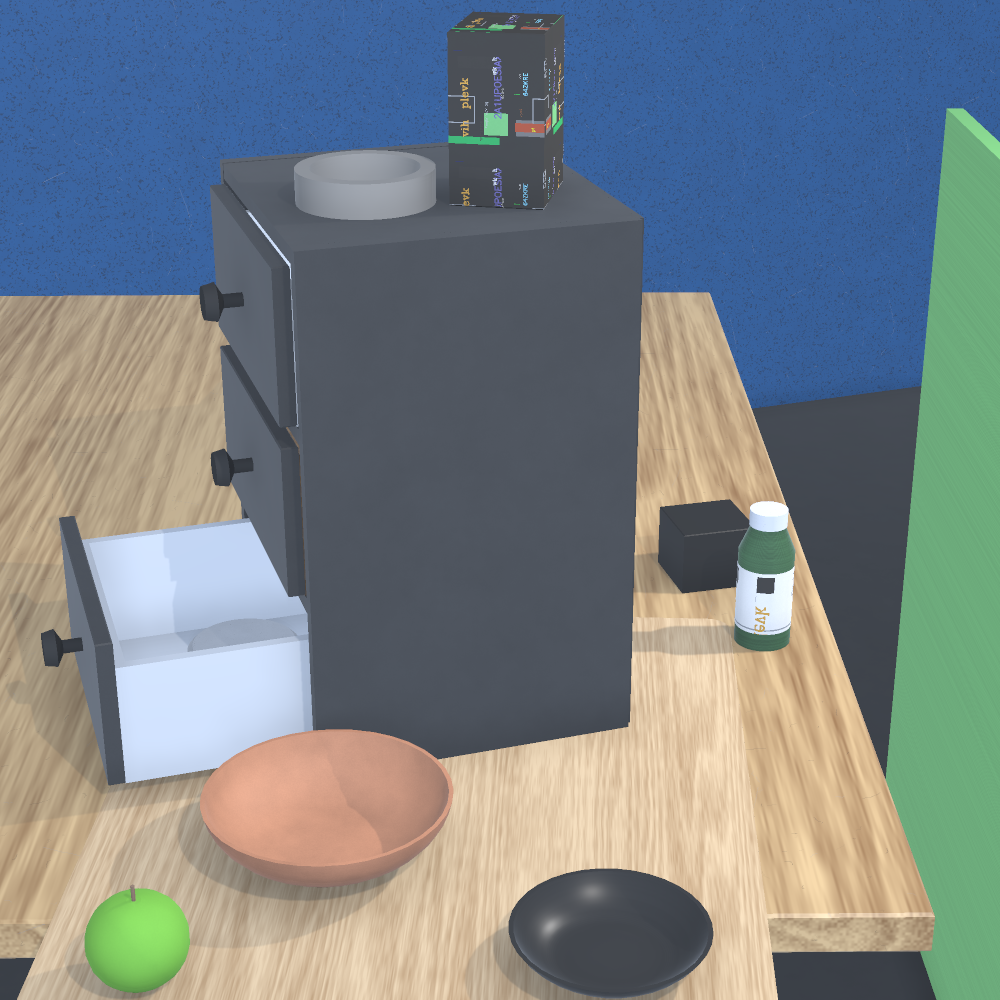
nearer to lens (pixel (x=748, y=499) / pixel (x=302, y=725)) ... pixel (x=302, y=725)
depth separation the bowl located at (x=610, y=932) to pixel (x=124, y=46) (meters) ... 2.35
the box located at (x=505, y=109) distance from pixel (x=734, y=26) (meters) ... 2.80
